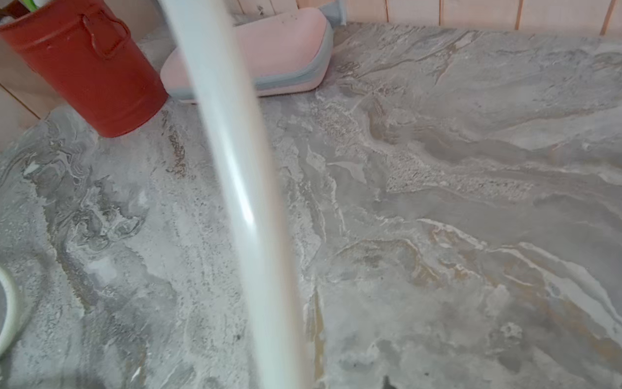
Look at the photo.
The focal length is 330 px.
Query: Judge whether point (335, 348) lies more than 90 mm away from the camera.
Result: yep
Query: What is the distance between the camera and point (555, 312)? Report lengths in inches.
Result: 5.5 in
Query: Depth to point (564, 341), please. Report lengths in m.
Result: 0.132 m
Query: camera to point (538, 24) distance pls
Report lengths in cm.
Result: 28.8 cm
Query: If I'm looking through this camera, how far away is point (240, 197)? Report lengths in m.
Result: 0.058 m
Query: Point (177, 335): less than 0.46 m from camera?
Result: yep
